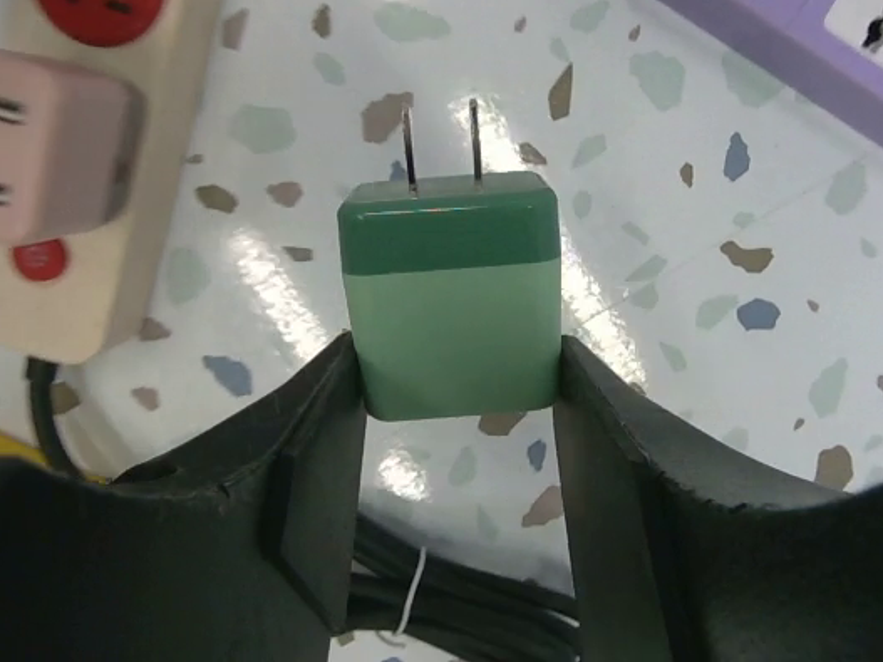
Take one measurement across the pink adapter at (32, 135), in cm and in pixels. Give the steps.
True span ≈ 4.1 cm
Edge pixels: (11, 245), (48, 59)
Span in pixels = √((48 − 11)² + (245 − 59)²) = 190 px
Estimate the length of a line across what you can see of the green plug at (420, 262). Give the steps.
True span ≈ 3.9 cm
Edge pixels: (342, 269), (559, 251)
Span in pixels = √((559 − 342)² + (269 − 251)²) = 218 px
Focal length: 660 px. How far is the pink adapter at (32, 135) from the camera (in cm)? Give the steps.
Depth = focal length × true span / span in pixels = 660 × 4.1 / 190 = 14.2 cm
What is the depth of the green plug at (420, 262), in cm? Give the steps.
Depth = focal length × true span / span in pixels = 660 × 3.9 / 218 = 11.8 cm
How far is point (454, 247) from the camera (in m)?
0.11
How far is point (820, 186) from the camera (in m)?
0.23
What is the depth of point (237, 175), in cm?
21.7
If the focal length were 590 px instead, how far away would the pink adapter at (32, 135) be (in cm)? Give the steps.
Depth = focal length × true span / span in pixels = 590 × 4.1 / 190 = 12.7 cm
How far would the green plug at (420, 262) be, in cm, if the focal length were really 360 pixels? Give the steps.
Depth = focal length × true span / span in pixels = 360 × 3.9 / 218 = 6.4 cm
